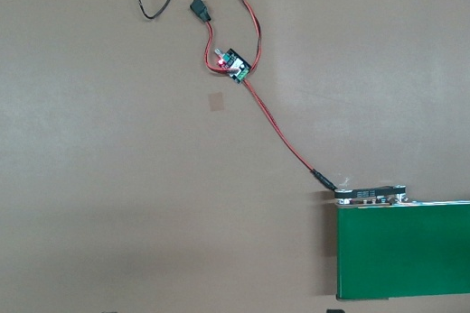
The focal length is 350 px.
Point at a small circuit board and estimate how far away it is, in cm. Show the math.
Location: (230, 60)
Opposite edges: (219, 50), (245, 76)
Size in the image = sqrt((245 - 219)**2 + (76 - 50)**2) = 37 px
Actual size ~ 6.1 cm
Distance = focal length * actual size / size in the image = 350 * 6.1 / 37 = 57.7 cm
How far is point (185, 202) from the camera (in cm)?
60.9
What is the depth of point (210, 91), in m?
0.586
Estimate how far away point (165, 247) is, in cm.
61.9
